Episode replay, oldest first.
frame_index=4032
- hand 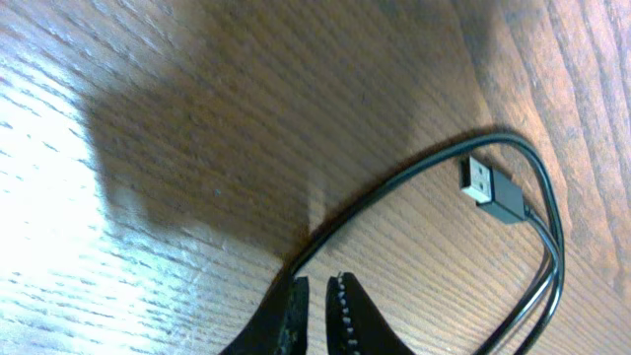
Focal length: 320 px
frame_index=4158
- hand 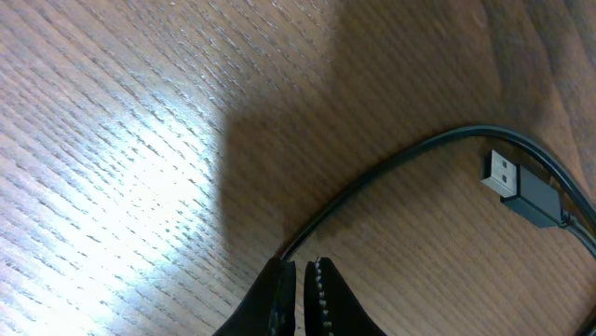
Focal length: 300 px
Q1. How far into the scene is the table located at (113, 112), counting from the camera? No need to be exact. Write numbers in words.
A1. ninety millimetres

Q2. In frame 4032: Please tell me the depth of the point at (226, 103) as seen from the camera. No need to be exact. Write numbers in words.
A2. seventy-eight millimetres

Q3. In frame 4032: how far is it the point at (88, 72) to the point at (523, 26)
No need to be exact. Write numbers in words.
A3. one hundred twenty-one millimetres

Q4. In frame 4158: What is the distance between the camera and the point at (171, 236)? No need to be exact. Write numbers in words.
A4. one hundred four millimetres

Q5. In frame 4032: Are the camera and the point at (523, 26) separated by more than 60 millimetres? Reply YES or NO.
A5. YES

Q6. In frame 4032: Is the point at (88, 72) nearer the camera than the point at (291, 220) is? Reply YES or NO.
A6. YES

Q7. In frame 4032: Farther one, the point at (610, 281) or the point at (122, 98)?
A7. the point at (610, 281)

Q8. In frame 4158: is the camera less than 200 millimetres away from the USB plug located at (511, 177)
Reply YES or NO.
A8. YES

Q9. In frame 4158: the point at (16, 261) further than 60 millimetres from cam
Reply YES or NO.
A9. YES

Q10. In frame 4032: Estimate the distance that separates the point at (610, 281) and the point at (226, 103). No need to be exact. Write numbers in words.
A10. two hundred fifty-six millimetres

